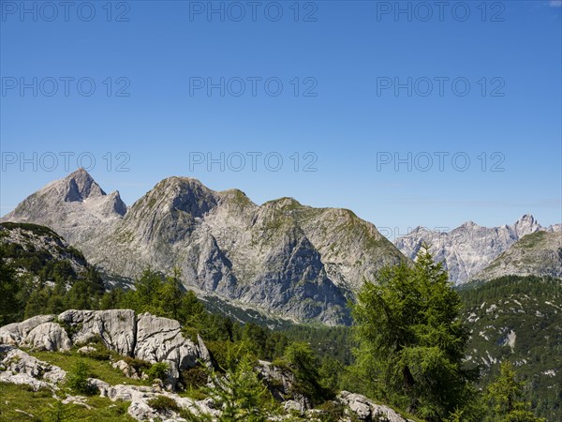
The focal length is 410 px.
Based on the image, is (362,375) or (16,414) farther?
(362,375)

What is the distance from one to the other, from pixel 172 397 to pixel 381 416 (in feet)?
60.5

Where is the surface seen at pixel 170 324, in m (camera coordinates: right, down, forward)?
(-11.70, 11.99, 43.62)

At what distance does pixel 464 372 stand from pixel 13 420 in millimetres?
38054

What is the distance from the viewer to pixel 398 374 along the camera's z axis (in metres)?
40.5

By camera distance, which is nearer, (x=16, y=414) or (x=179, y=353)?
(x=16, y=414)

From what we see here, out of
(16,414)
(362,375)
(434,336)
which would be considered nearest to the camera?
(16,414)

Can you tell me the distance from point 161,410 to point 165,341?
12765 mm

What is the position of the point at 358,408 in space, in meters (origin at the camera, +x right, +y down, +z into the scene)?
(6.99, 17.83, 37.44)

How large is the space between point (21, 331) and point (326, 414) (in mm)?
31864

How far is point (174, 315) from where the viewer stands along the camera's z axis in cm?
7206

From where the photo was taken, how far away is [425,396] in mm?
39219

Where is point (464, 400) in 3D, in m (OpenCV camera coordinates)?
(17.40, 18.03, 39.34)

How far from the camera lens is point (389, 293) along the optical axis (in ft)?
132

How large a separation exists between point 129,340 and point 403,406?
2848cm

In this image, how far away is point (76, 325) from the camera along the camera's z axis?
144 feet

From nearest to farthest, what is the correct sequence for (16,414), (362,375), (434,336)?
(16,414)
(434,336)
(362,375)

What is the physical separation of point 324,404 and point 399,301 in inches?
465

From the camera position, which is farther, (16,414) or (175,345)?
(175,345)

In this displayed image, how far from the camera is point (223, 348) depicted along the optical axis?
4541 centimetres

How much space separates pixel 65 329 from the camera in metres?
42.7

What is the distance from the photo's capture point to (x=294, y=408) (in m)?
35.1

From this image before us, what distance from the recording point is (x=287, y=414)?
31688 millimetres
